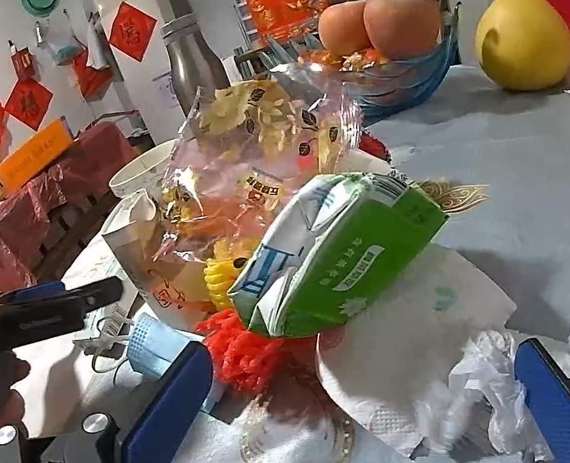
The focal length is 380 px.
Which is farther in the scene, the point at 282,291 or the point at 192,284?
the point at 192,284

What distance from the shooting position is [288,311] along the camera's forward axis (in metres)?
0.125

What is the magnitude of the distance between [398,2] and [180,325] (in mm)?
345

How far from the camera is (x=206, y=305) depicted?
0.792 feet

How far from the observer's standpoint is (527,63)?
0.325 metres

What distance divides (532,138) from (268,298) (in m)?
0.289

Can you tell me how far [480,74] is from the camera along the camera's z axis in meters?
0.459

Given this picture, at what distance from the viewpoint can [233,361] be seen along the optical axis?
0.152 m

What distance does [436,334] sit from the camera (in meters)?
0.142

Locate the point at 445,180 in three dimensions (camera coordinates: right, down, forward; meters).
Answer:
(0.124, -0.041, 0.273)

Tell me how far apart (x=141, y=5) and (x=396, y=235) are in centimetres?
254.4

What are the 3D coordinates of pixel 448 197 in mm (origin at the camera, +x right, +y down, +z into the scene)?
(118, -25, 254)

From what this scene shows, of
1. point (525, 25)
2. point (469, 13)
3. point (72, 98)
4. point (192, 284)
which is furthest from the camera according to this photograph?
point (72, 98)

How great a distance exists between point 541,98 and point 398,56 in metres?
0.174

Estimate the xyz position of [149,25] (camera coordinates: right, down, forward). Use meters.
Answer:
(-0.936, -1.290, 2.046)

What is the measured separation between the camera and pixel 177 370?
93 millimetres

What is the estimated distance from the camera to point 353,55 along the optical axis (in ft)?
1.334

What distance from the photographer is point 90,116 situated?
2.657 metres

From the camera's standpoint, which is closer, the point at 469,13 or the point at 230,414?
the point at 230,414

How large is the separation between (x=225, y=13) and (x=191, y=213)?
8.232ft

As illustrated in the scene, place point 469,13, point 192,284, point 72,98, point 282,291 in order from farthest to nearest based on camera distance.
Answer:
point 72,98 > point 469,13 > point 192,284 > point 282,291

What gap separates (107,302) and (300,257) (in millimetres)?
184
